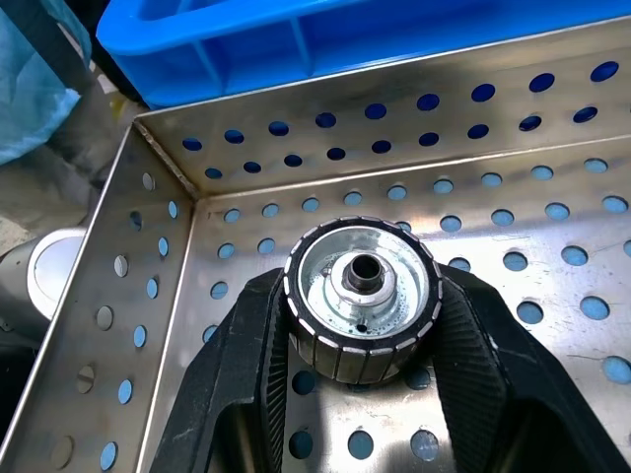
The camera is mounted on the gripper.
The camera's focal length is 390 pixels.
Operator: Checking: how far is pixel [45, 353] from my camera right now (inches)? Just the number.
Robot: 3
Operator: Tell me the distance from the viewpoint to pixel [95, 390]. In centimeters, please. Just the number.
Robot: 10
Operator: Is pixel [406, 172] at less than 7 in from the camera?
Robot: Yes.
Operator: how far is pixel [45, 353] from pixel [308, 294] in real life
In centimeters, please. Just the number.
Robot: 6
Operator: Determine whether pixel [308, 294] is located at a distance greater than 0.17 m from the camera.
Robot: No.
